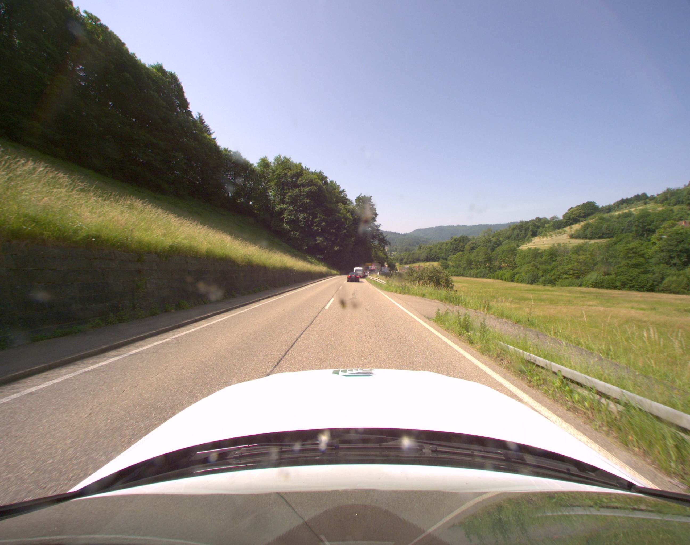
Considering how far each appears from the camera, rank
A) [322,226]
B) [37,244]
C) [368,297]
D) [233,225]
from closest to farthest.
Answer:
1. [37,244]
2. [368,297]
3. [233,225]
4. [322,226]

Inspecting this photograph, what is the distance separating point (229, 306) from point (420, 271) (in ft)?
71.7

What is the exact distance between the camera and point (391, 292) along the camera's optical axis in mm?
18236

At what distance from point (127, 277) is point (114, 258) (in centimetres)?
63

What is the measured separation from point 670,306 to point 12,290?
8055 cm

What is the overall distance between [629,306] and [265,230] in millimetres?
81665

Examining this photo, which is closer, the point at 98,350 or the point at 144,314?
the point at 98,350

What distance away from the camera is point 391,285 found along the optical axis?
19.7 m

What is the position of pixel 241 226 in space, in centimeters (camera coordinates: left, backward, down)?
(2573, -6140, -1051)

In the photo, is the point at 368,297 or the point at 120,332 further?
the point at 368,297

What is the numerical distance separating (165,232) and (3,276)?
250 inches

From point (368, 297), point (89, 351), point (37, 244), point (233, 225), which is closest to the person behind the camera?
point (89, 351)

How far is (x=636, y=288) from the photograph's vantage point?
78.3 metres

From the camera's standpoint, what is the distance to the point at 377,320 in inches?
312

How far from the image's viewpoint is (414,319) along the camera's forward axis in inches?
318

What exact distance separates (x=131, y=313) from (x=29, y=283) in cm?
229

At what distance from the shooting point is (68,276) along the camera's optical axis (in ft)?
19.7

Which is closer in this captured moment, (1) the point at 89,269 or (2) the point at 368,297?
(1) the point at 89,269

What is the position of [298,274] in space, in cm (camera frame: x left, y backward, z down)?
(627, -3173, 39)

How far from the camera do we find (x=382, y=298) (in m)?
14.1

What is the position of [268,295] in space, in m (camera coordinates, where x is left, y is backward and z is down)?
(4.83, -15.27, 1.43)

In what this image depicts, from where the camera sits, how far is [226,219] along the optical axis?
195ft

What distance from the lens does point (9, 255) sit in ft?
16.5
